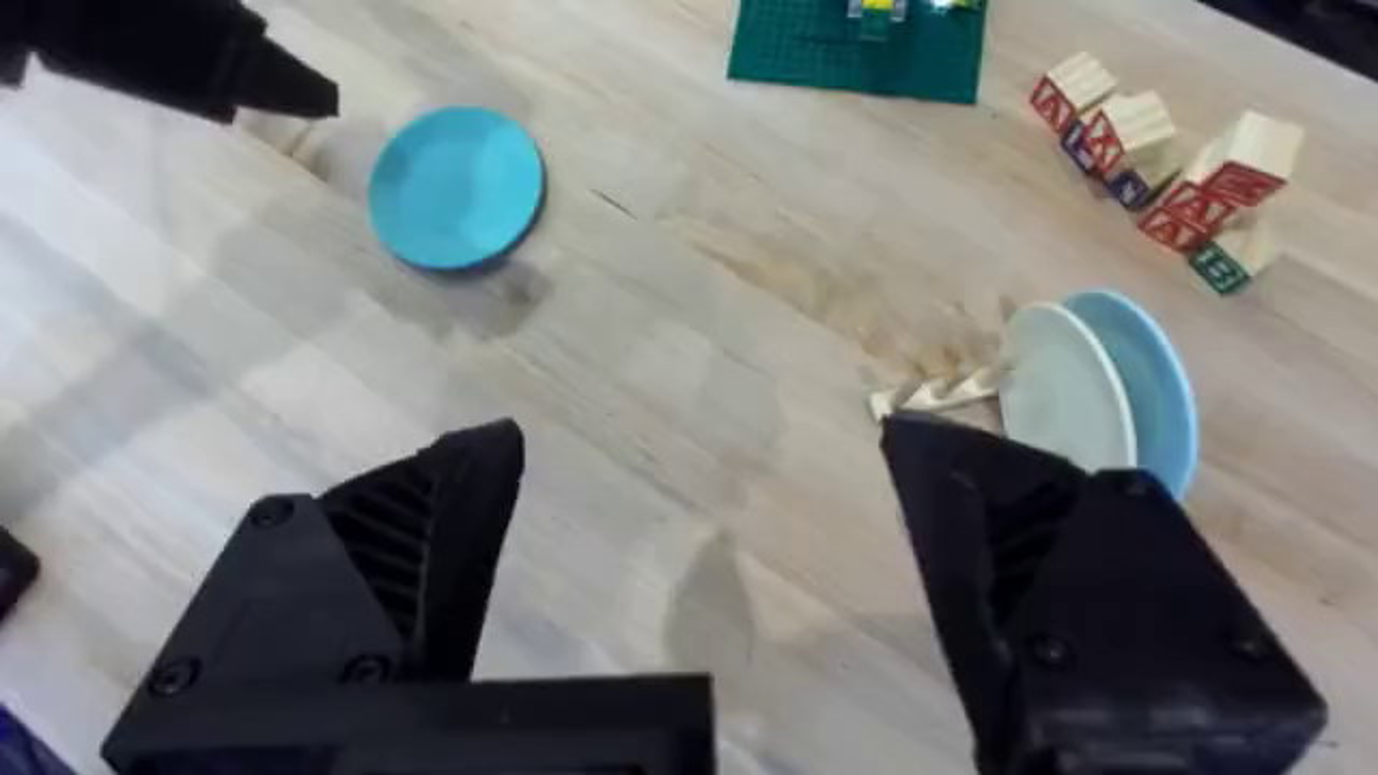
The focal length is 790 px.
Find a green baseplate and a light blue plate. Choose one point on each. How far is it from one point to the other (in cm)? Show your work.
Green baseplate: pixel (802, 46), depth ≈ 51.7 cm
Light blue plate: pixel (457, 184), depth ≈ 51.2 cm
Difference in the image plane ≈ 24.2 cm
Depth difference = 51.7 − 51.2 = 0.5 cm
Distance = √(difference in the image plane² + depth difference²) = √(24.2² + 0.5²) = 24.2 cm
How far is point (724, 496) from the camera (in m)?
0.452
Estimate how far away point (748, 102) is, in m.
0.512
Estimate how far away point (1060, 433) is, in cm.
39.0
